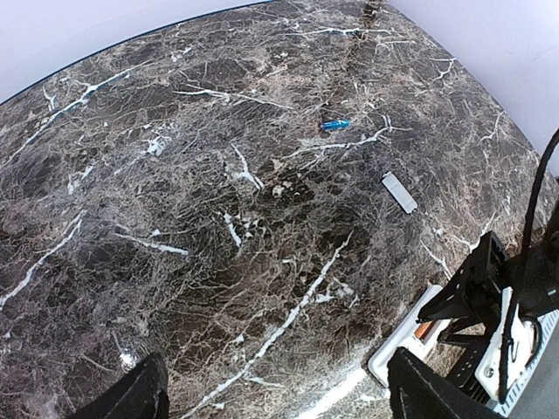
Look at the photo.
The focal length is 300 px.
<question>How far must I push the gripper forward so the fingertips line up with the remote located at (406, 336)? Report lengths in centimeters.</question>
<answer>It's 14.0 cm.</answer>
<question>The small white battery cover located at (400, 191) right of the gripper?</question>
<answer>Yes.</answer>
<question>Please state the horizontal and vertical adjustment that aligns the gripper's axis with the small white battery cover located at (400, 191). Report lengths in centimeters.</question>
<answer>It's 16.6 cm right and 4.1 cm down.</answer>
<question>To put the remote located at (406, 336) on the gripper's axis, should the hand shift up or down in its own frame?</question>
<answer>It's down.</answer>
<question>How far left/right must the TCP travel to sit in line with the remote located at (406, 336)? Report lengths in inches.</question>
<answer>Should be 5.5 in right.</answer>
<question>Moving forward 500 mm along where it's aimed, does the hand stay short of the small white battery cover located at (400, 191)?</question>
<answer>No.</answer>
